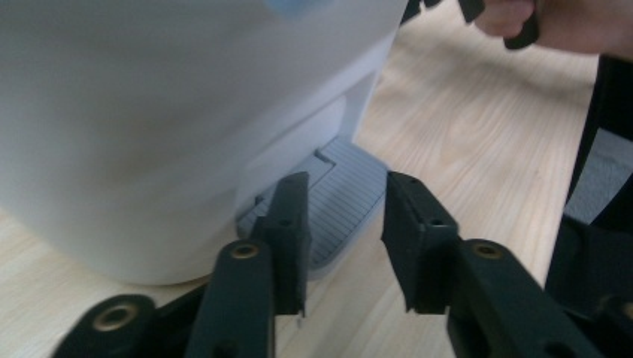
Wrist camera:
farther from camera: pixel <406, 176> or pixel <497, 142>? Pixel <497, 142>.
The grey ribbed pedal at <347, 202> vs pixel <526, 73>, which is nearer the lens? The grey ribbed pedal at <347, 202>.
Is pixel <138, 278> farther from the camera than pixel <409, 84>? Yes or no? No.
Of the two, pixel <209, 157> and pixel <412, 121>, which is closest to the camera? Pixel <209, 157>.
